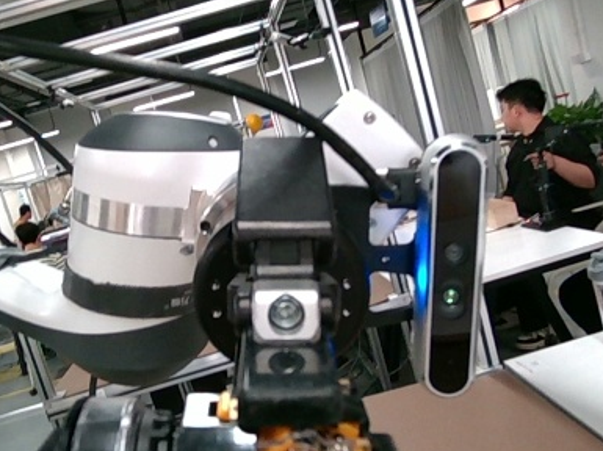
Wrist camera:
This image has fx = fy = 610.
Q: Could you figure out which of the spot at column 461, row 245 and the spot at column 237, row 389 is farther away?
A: spot at column 461, row 245
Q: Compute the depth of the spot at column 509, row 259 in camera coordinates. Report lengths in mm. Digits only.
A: 2117
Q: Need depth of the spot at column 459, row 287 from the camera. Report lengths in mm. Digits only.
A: 223
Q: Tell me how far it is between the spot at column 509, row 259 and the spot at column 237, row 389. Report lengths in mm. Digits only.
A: 2115
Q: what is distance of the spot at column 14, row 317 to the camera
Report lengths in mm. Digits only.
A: 344
